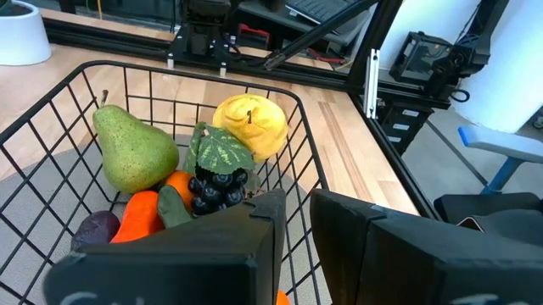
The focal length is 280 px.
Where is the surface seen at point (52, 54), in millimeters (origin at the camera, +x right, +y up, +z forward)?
(-411, 187, 502)

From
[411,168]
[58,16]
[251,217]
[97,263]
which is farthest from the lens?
[411,168]

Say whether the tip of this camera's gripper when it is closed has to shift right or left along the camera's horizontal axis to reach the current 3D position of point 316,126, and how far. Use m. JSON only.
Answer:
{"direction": "right", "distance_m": 0.070}

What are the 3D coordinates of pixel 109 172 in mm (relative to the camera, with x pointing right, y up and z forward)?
(-153, -16, 255)

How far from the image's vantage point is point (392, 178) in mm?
450

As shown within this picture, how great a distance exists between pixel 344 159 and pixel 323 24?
0.306 m

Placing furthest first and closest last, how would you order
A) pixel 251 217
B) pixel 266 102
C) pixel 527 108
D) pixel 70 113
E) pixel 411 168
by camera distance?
pixel 527 108 → pixel 411 168 → pixel 70 113 → pixel 266 102 → pixel 251 217

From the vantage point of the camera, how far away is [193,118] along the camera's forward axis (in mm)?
464

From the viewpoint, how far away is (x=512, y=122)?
258.4 cm

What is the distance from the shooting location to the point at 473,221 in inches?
12.88

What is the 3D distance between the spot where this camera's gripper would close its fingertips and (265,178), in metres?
0.256

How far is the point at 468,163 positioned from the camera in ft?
7.262

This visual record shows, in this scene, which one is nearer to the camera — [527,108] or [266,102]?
[266,102]

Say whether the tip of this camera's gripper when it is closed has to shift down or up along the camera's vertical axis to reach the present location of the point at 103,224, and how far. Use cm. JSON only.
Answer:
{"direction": "down", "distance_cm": 4.0}

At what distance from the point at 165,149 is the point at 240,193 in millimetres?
84

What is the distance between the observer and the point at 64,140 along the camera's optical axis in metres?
0.359

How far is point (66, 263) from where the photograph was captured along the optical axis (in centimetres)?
3.4

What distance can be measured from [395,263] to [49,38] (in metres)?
0.713

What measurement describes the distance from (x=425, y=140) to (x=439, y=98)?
1.877 meters

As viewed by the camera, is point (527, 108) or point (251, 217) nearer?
point (251, 217)

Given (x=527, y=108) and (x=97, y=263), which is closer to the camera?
(x=97, y=263)

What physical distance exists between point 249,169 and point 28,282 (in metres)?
0.206

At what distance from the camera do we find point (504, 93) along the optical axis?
264.0 cm

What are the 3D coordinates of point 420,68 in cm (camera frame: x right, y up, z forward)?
(177.9, 106.1, 331.2)

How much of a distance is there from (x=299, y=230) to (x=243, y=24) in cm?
76.1

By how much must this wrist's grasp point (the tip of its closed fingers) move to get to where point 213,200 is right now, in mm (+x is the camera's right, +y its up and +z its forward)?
(-61, -19, 122)

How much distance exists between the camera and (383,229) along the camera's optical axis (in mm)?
55
